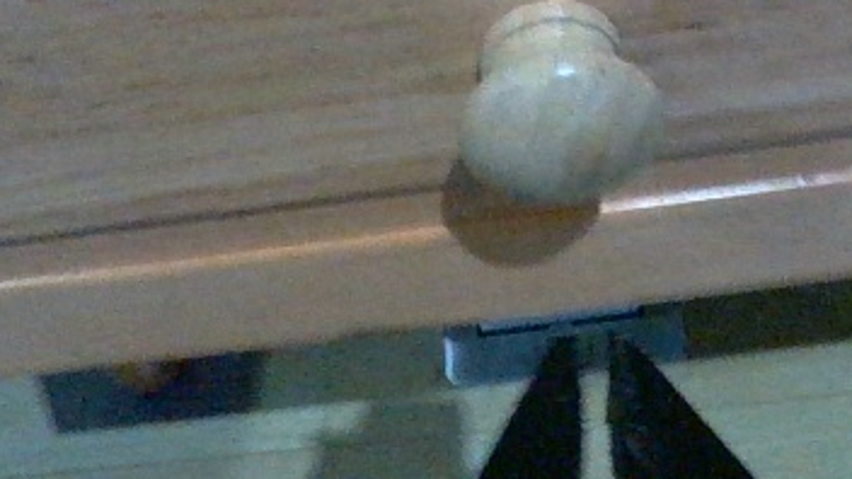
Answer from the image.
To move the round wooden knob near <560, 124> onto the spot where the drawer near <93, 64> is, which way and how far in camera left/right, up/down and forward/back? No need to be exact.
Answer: Left 58 mm, up 8 mm, forward 8 mm.
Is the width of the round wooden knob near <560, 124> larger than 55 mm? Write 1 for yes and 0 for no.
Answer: 0
